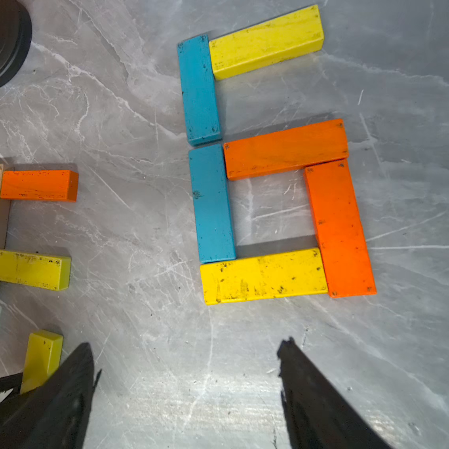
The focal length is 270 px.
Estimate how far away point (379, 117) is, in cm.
20.5
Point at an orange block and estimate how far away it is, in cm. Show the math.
Position in the image: (39, 184)
Opposite edges: (38, 200), (39, 170)
Apparent size = sqrt((39 - 38)**2 + (200 - 170)**2) = 30 px
True size ~ 3.0 cm
Distance from the camera = focal length * true size / apparent size = 270 * 3.0 / 30 = 27.0 cm
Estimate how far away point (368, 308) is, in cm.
19.3
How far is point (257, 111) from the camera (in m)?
0.233
